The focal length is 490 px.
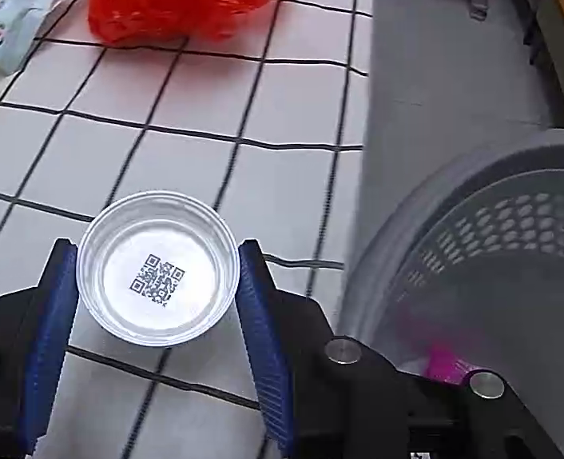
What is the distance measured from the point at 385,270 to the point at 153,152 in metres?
0.10

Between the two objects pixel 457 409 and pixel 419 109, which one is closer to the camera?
pixel 457 409

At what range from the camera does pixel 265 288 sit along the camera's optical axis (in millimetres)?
103

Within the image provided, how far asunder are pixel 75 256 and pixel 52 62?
0.470 ft

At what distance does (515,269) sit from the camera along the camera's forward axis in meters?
0.30

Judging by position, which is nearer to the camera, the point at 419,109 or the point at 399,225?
the point at 399,225

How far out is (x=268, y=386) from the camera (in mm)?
88

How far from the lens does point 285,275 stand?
6.18 inches

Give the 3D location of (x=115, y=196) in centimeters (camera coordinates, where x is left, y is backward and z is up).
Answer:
(6.0, -17.1, 1.1)

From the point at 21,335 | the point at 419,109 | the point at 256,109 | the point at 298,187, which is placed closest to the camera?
the point at 21,335

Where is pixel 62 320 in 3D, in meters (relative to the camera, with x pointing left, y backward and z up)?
(0.044, -0.093, -0.020)

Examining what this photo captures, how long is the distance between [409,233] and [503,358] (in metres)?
0.25

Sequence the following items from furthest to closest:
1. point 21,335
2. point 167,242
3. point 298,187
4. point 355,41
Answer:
point 355,41, point 298,187, point 167,242, point 21,335

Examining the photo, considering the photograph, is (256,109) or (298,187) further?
(256,109)

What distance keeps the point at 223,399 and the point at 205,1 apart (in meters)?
0.14

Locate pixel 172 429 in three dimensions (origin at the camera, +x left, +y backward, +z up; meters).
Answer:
(0.028, -0.132, -0.058)

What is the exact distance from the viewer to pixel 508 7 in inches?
55.75

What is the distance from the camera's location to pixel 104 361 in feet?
0.46

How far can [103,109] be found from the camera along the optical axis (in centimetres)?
19.3

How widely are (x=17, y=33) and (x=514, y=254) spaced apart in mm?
313

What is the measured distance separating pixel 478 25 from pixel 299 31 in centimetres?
140.4

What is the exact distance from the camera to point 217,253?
12.7 cm

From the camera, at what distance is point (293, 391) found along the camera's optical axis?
0.08m
